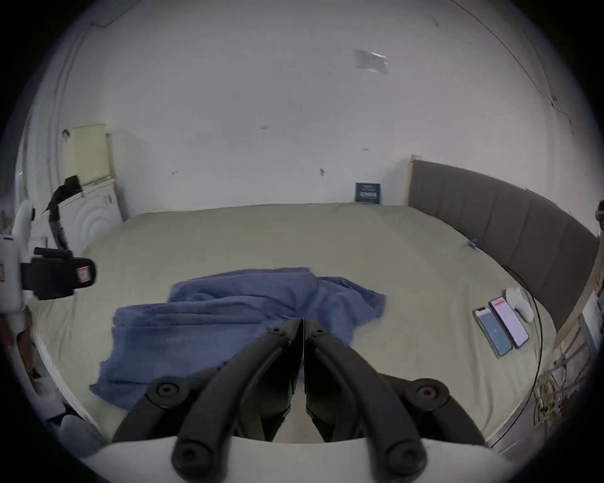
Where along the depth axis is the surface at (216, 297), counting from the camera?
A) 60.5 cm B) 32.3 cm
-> B) 32.3 cm
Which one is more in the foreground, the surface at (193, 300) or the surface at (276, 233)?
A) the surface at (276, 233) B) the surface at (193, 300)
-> B) the surface at (193, 300)
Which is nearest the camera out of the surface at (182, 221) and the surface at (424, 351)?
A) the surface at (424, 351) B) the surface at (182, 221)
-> A) the surface at (424, 351)
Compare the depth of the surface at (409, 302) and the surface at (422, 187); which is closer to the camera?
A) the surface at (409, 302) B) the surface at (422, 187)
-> A) the surface at (409, 302)
